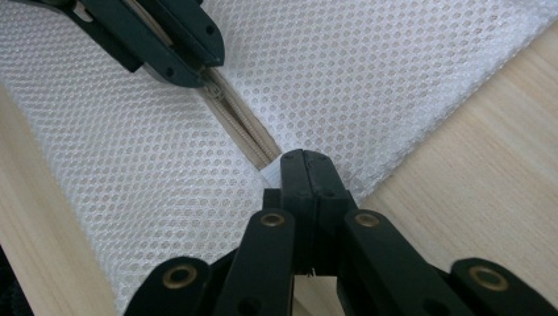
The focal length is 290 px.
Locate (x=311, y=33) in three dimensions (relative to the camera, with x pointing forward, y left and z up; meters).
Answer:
(0.126, -0.014, 0.055)

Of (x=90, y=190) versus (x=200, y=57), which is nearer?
(x=200, y=57)

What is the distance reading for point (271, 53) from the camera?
0.127 m

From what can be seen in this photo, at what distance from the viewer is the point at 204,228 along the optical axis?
0.108 m

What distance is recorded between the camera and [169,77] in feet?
0.306

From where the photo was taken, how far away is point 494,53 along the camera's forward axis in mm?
111

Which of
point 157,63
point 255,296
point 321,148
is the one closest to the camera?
point 255,296

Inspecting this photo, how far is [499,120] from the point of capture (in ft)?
0.360

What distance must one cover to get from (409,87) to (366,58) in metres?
0.021

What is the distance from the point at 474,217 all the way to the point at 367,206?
0.038m

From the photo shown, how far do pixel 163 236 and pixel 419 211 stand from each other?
0.099 metres

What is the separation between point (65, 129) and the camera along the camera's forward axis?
0.136 meters

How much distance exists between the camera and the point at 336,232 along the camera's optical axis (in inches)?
2.87

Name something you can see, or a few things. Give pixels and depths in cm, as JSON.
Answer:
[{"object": "zipper", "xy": [240, 129], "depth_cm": 12.1}]

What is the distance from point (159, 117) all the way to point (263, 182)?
0.197 ft

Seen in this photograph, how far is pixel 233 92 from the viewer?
12.5 centimetres

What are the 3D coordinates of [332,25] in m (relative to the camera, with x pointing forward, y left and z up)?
(0.125, -0.024, 0.058)

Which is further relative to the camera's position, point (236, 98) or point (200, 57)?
point (236, 98)
